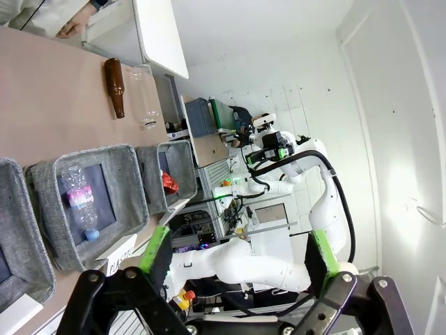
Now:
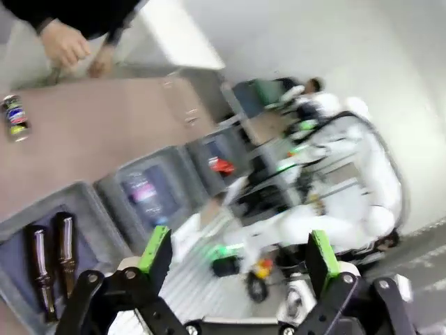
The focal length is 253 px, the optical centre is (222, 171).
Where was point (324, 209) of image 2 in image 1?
[250, 245]
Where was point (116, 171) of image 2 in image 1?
[55, 159]
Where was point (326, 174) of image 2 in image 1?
[255, 210]
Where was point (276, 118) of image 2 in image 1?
[220, 144]
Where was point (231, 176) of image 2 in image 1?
[174, 195]
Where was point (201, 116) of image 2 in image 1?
[159, 121]
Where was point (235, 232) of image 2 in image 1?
hidden
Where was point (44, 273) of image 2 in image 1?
out of view
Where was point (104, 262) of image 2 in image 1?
[19, 277]
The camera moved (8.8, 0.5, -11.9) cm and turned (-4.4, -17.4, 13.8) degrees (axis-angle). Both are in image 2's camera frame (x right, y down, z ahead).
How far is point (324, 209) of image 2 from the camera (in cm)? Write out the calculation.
In image 1: (250, 245)
Lens distortion: too large to triangulate
Estimated depth ≈ 206.5 cm
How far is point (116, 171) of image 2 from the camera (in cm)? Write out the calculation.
In image 1: (55, 159)
Lens distortion: too large to triangulate
Estimated depth ≈ 55.3 cm
